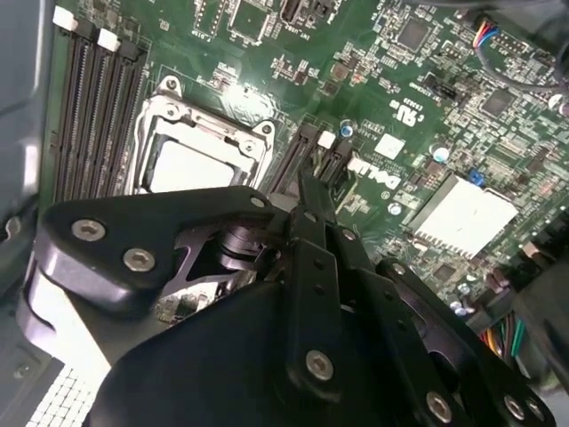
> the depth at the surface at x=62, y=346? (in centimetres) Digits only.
7.5
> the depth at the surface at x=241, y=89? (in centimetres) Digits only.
18.8
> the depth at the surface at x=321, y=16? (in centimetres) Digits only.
16.7
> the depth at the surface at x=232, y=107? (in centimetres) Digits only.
19.3
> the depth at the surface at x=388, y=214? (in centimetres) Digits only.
22.4
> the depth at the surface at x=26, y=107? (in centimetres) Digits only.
18.6
